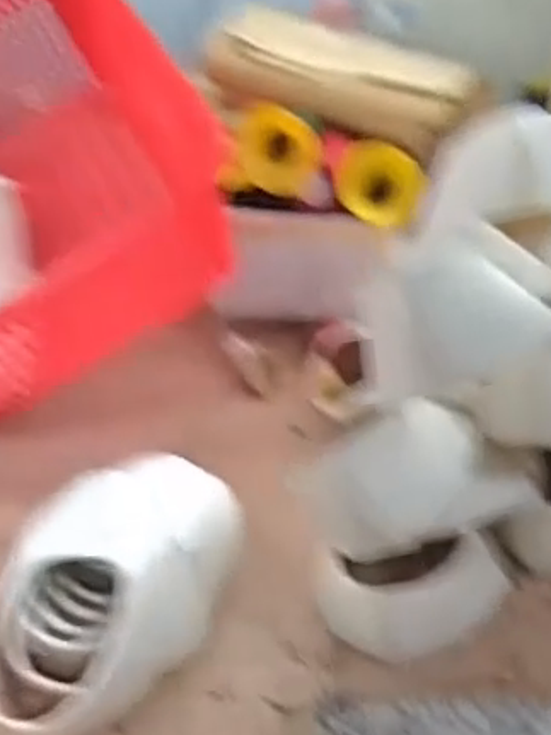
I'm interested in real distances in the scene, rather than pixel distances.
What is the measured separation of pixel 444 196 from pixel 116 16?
333mm

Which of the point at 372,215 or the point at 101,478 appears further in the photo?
the point at 372,215

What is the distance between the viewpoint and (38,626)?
53.6cm

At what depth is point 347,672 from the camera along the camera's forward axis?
1.826 ft

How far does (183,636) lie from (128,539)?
0.065 meters

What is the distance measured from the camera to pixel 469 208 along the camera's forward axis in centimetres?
69.4

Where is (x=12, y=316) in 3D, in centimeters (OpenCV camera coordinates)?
(-17.7, -3.4, 69.4)

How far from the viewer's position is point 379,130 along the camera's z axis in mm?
843

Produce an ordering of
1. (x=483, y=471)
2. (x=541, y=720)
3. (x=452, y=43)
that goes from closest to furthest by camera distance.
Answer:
(x=541, y=720) < (x=483, y=471) < (x=452, y=43)

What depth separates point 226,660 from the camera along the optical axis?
22.44 inches

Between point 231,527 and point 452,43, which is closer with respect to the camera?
point 231,527

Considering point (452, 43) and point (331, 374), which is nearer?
point (331, 374)

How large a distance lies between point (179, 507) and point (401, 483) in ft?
0.504

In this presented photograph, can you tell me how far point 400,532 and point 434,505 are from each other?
0.031 meters

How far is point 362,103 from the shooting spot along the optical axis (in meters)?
0.842

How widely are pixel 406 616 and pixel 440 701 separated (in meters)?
0.049

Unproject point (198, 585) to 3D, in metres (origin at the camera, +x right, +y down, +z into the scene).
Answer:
(-0.044, 0.128, 0.578)

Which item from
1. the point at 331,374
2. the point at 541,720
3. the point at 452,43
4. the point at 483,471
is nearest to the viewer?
the point at 541,720

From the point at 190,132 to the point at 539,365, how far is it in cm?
32.5

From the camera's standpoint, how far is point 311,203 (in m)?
0.808

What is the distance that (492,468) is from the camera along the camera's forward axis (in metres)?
0.566

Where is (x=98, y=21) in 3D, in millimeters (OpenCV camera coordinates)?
(-150, -297, 883)

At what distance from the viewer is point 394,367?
0.516 meters
